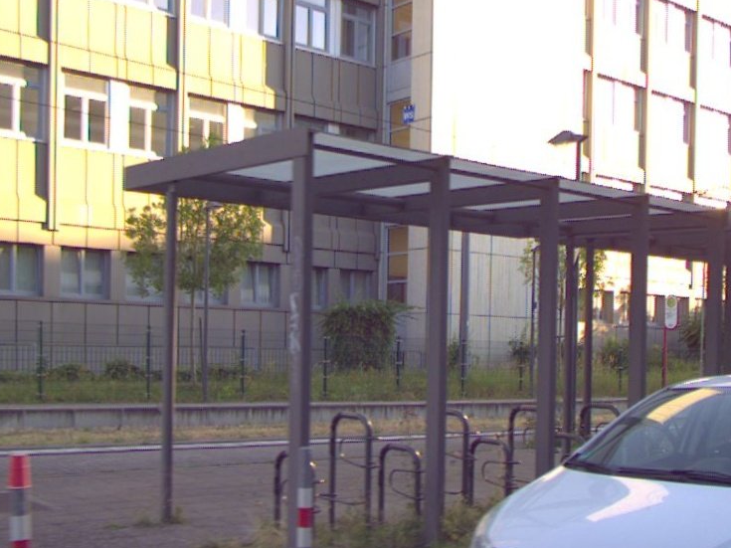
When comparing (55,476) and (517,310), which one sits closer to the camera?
(55,476)

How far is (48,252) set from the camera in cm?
2990

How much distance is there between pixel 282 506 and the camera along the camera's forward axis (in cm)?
784

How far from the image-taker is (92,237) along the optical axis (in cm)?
3086

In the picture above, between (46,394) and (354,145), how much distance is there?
16.8 m

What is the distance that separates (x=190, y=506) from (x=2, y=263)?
2380cm

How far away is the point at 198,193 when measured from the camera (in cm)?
853

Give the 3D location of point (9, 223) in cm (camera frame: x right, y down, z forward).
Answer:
(-1056, -143, 2917)

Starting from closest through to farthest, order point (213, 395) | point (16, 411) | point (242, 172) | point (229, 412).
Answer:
1. point (242, 172)
2. point (16, 411)
3. point (229, 412)
4. point (213, 395)

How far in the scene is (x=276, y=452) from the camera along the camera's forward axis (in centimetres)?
1144

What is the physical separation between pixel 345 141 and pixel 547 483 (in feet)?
9.51

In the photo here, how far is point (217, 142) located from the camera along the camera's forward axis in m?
7.05

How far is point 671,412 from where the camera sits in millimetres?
5121

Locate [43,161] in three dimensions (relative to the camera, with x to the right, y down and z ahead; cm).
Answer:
(-979, -326, 3002)

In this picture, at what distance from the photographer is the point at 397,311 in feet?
124

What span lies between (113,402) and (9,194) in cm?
1143

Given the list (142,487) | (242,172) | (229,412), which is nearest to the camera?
(242,172)

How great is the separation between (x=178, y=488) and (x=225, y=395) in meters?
15.2

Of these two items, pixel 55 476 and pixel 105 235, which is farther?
pixel 105 235

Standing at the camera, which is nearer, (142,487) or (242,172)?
(242,172)

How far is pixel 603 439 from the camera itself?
16.8ft

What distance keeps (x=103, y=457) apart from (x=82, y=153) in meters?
22.1

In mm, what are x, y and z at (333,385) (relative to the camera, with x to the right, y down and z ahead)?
(-892, 2993, 27173)
